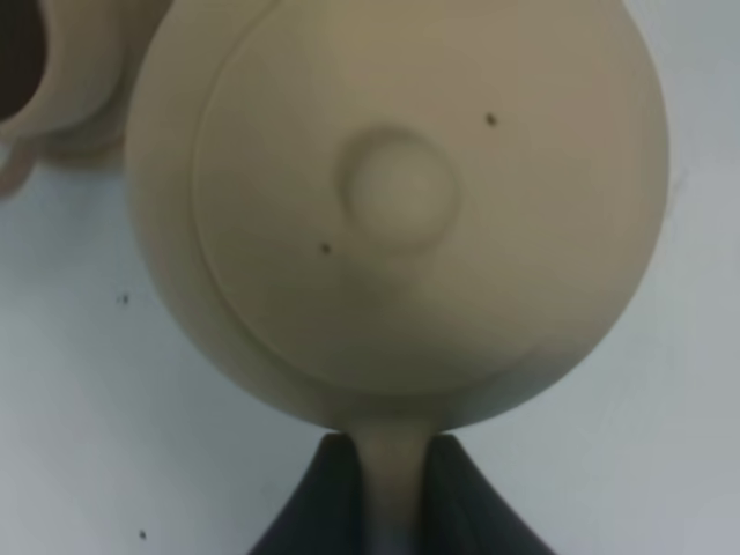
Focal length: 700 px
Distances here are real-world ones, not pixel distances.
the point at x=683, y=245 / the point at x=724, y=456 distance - 2.9 in.
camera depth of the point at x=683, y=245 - 8.3 in.
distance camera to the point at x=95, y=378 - 10.3 in.
